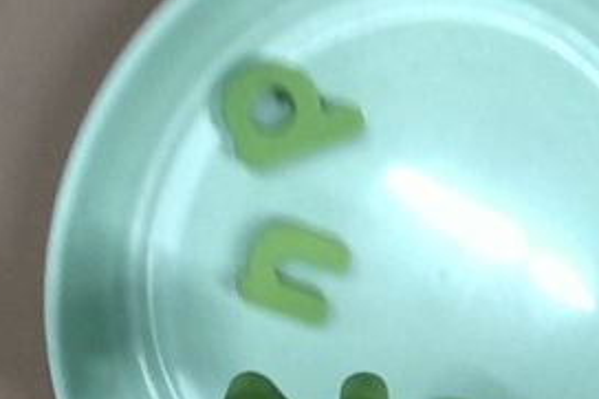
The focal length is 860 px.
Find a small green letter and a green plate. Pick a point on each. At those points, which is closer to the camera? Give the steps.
Small green letter: at (276, 115), depth ≈ 21.3 cm
Green plate: at (564, 199), depth ≈ 23.8 cm
Compare the depths: 21.3 < 23.8
Closer to the camera: small green letter
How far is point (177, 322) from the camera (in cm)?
21.3
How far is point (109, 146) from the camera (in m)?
0.191
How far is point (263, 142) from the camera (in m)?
0.209
